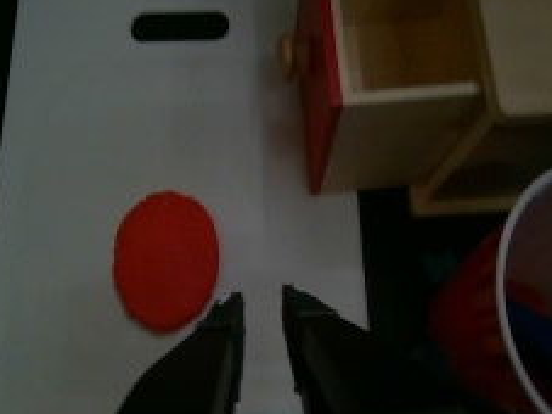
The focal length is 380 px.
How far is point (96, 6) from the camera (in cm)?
29.3
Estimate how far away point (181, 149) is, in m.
0.27
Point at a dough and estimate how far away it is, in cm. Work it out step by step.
Location: (169, 261)
Opposite edges: (113, 261), (217, 261)
Apparent size = 217 - 113 = 104 px
True size ≈ 6.6 cm
Distance = focal length · true size / apparent size = 380 · 6.6 / 104 = 24.1 cm
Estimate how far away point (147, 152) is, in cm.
26.6
